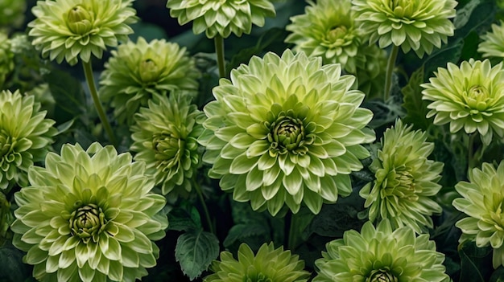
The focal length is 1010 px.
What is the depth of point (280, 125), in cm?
73.1
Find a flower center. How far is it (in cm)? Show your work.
Location: (88, 222)
Edge pixels: (80, 238), (95, 205)
Span in pixels = sqrt((95 - 80)^2 + (238 - 205)^2) = 36 px
True span: about 2.6 cm
Distance from the camera = focal length * true span / span in pixels = 1010 * 2.6 / 36 = 72.9 cm
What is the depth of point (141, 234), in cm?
72.0
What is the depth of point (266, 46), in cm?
91.6
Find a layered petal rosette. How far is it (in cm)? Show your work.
Location: (286, 132)
Edge pixels: (204, 145), (371, 117)
Span in pixels = sqrt((371 - 204)^2 + (145 - 117)^2) = 169 px
True span: about 12.2 cm
Distance from the camera = focal length * true span / span in pixels = 1010 * 12.2 / 169 = 72.9 cm
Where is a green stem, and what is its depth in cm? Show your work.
Location: (97, 101)
Edge pixels: (83, 61), (114, 145)
Span in pixels = sqrt((114 - 83)^2 + (145 - 61)^2) = 90 px
True span: about 7.5 cm
Distance from the camera = focal length * true span / span in pixels = 1010 * 7.5 / 90 = 84.2 cm
